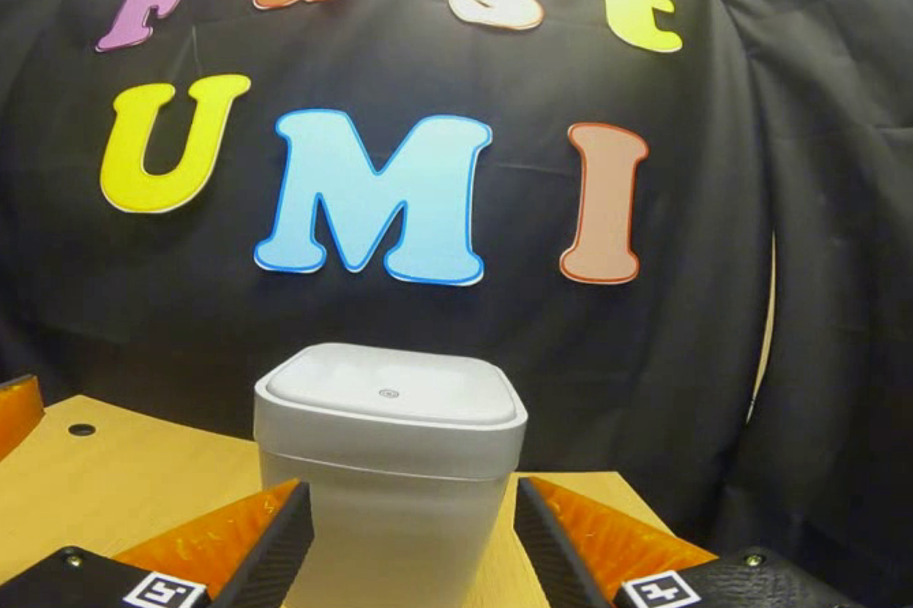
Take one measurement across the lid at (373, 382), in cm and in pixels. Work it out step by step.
Real span ≈ 19.0 cm
Edge pixels: (273, 371), (517, 398)
Apparent span = √((517 - 273)² + (398 - 371)²) = 245 px
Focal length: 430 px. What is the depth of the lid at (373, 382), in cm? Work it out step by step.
Depth = focal length · real span / apparent span = 430 · 19.0 / 245 = 33.3 cm
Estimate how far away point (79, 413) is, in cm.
59.9
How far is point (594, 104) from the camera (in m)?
0.620
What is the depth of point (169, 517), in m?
0.394
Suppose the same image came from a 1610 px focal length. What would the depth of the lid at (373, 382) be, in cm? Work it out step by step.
Depth = focal length · real span / apparent span = 1610 · 19.0 / 245 = 124.9 cm
